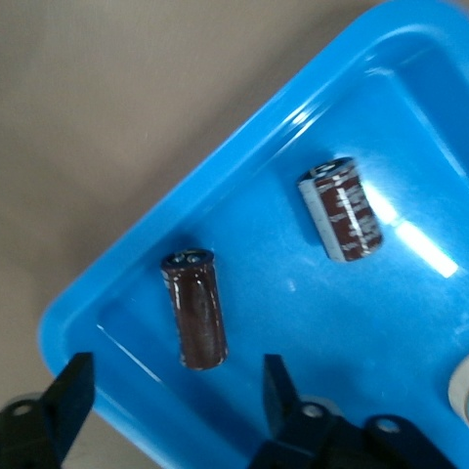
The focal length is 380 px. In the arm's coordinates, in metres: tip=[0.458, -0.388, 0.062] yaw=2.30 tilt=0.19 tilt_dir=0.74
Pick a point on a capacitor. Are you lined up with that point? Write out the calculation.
Capacitor: pixel (194, 309)
Where the gripper would land: (181, 333)
Error right in the image ≈ 0.008 m
Error up in the image ≈ 0.015 m
Image right, in the arm's axes = (cos(yaw), sin(yaw)) = (cos(2.30), sin(2.30)) = (-0.666, 0.746)
Image up, in the arm's axes = (-sin(yaw), cos(yaw)) = (-0.746, -0.666)
Move = error right · image right + error up · image up = 0.008 · (-0.666, 0.746) + 0.015 · (-0.746, -0.666) = (-0.017, -0.004) m
Target = tip + move = (0.458, -0.388) + (-0.017, -0.004) = (0.441, -0.392) m
Length of the move = √((-0.017)² + (-0.004)²) = 0.017 m
Lined up (within 0.02 m)? 0.017 < 0.02, so yes
